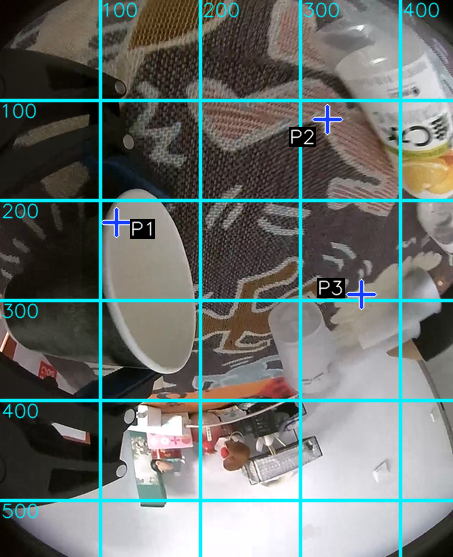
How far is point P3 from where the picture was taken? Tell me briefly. Roughly 259 mm.
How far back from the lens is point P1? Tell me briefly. Maybe 71 mm.
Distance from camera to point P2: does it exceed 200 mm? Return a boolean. false
